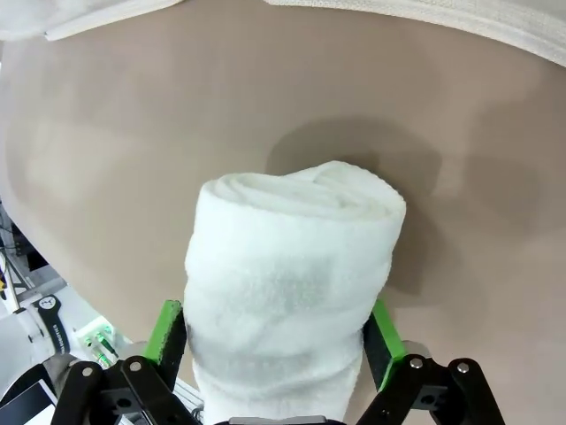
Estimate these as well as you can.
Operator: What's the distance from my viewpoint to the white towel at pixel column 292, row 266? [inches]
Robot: Approx. 3.7 inches
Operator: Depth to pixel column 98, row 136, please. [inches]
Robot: Approx. 9.3 inches
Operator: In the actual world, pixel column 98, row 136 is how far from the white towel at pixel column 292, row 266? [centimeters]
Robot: Approx. 23.0 centimeters
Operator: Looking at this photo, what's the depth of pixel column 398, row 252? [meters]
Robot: Approx. 0.148 meters
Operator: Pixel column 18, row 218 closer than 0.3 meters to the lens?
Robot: No
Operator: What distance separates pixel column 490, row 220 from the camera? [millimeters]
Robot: Approx. 123 millimeters
